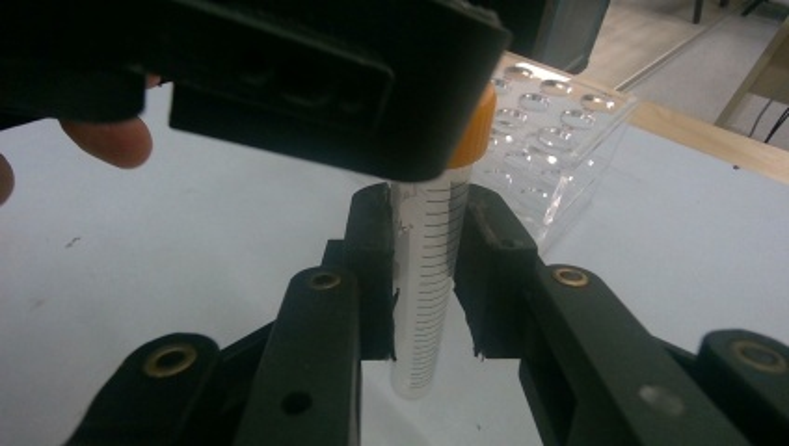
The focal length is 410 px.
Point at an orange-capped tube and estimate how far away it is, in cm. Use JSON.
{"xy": [428, 203], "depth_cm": 8.0}
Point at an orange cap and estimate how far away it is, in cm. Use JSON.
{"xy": [469, 151], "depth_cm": 6.9}
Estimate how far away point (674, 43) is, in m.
2.287
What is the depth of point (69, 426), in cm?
15.9
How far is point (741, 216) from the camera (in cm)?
25.8
